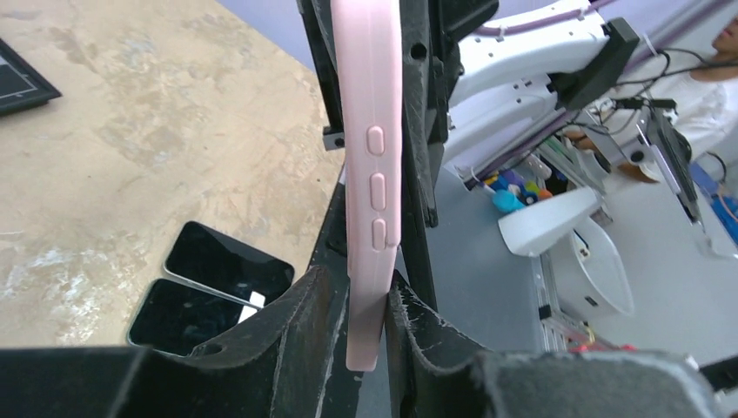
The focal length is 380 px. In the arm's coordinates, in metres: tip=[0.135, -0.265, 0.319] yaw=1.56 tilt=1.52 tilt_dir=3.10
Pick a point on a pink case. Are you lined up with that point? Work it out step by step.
Pink case: pixel (367, 37)
Where the gripper would land if it went straight down: (181, 407)
Offset right in the image ≈ -0.047 m (measured parallel to the ground, though from here the point appears right of the landing spot)
Offset up in the image ≈ 0.002 m
Image right, in the arm's axes = (cos(yaw), sin(yaw)) = (cos(1.56), sin(1.56)) = (0.011, 1.000)
Image up, in the arm's axes = (-sin(yaw), cos(yaw)) = (-1.000, 0.011)
Move = offset right × image right + offset up × image up = -0.047 × (0.011, 1.000) + 0.002 × (-1.000, 0.011) = (-0.003, -0.047) m
New position = tip + move = (0.135, -0.265) + (-0.003, -0.047) = (0.132, -0.312) m
Distance to move = √((-0.003)² + (-0.047)²) = 0.047 m
Lined up (within 0.02 m)? 0.047 ≥ 0.02, so no
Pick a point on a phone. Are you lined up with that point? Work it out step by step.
Phone: pixel (211, 260)
Where the gripper would land if it went straight down: (181, 407)
Offset right in the image ≈ -0.015 m (measured parallel to the ground, though from here the point appears right of the landing spot)
Offset up in the image ≈ 0.149 m
Image right, in the arm's axes = (cos(yaw), sin(yaw)) = (cos(1.56), sin(1.56)) = (0.011, 1.000)
Image up, in the arm's axes = (-sin(yaw), cos(yaw)) = (-1.000, 0.011)
Move = offset right × image right + offset up × image up = -0.015 × (0.011, 1.000) + 0.149 × (-1.000, 0.011) = (-0.149, -0.013) m
New position = tip + move = (0.135, -0.265) + (-0.149, -0.013) = (-0.014, -0.278) m
Distance to move = √((-0.149)² + (-0.013)²) = 0.150 m
Lined up (within 0.02 m)? 0.150 ≥ 0.02, so no
